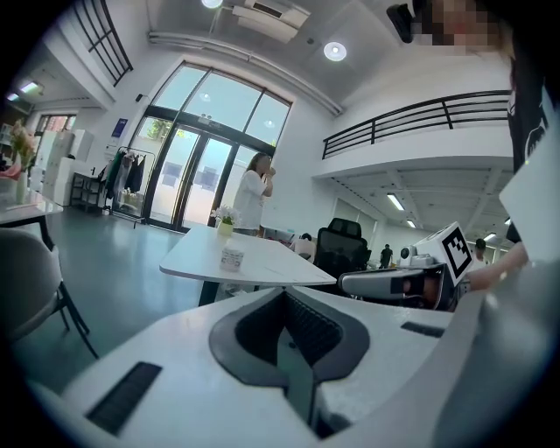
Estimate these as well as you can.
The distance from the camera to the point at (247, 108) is 289 cm.
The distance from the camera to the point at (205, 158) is 272 cm.
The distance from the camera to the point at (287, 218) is 353 cm.
